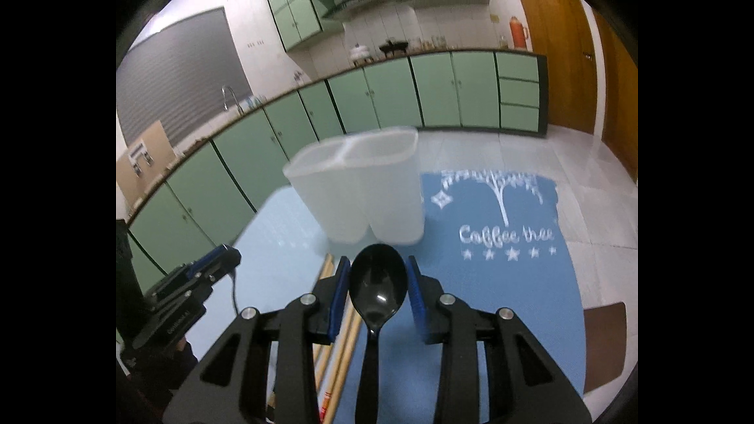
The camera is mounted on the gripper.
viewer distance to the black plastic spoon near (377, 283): 11 cm
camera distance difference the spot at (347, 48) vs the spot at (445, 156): 45 cm
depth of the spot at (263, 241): 33 cm
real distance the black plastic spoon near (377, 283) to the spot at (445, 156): 143 cm
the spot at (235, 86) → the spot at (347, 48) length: 140 cm
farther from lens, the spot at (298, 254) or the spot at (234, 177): the spot at (234, 177)
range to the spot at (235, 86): 133 cm
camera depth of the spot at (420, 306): 8 cm
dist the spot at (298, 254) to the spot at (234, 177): 131 cm
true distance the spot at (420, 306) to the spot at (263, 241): 34 cm
